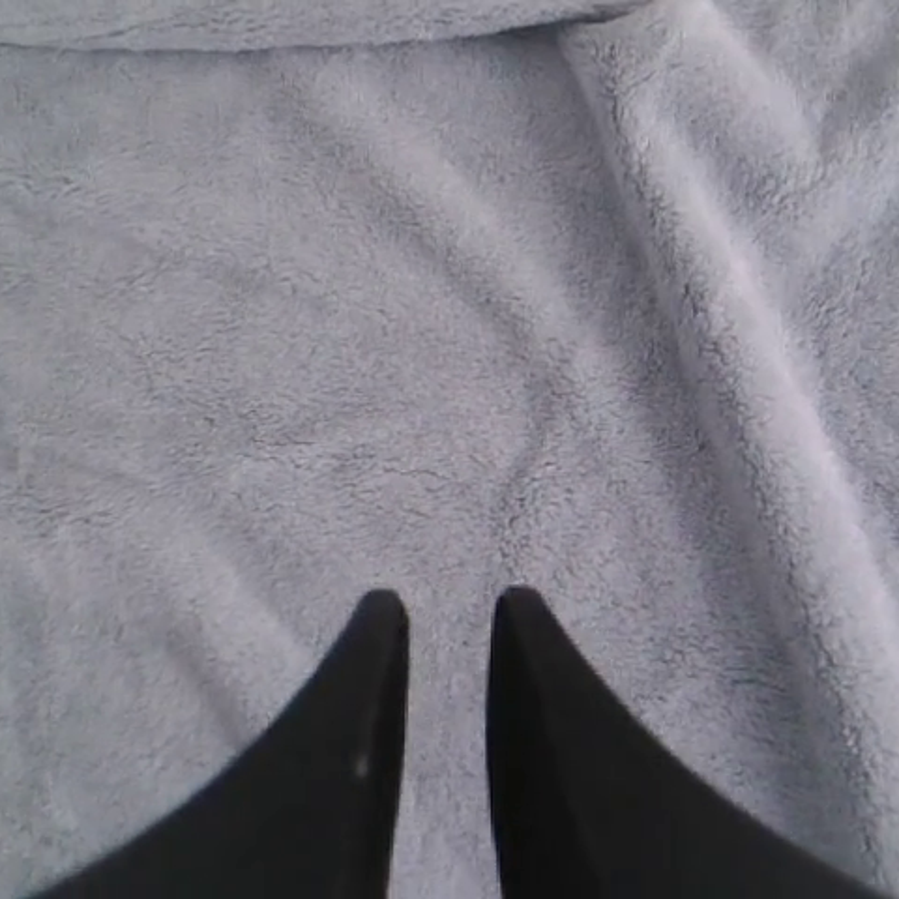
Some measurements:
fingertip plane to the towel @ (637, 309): 13 cm.
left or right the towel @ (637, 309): Right.
